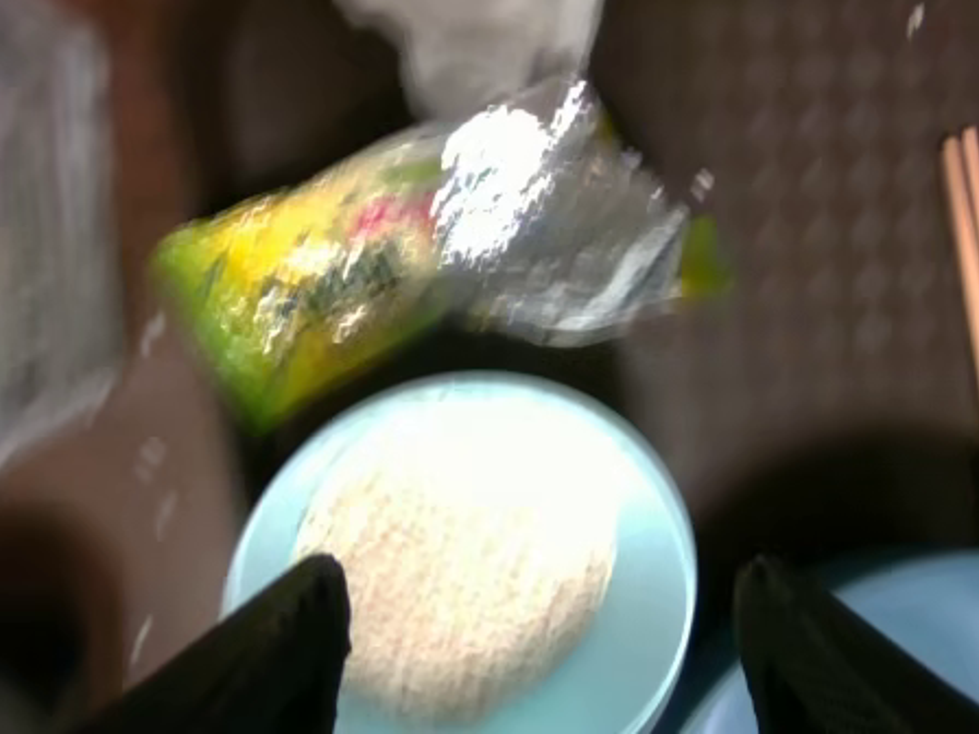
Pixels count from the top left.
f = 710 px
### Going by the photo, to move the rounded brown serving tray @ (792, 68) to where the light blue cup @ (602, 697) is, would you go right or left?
left

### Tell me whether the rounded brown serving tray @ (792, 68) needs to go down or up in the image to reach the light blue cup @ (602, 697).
down

